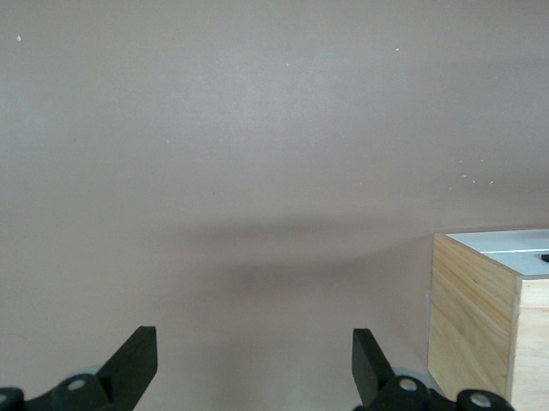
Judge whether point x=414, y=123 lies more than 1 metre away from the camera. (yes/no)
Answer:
No.
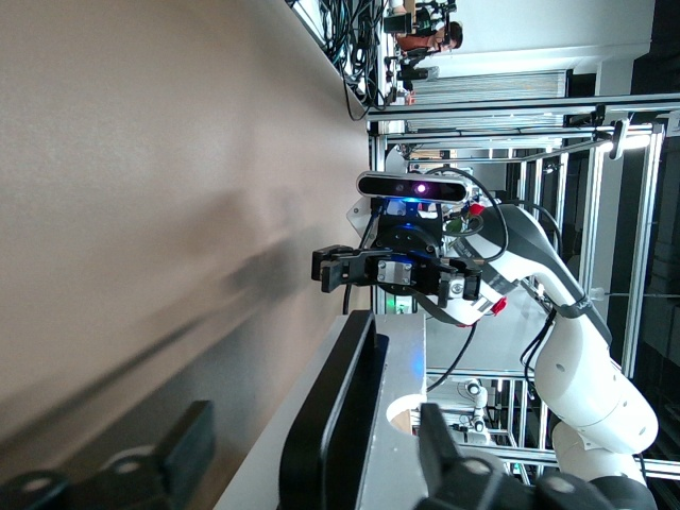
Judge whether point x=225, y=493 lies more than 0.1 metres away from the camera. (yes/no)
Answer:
Yes.
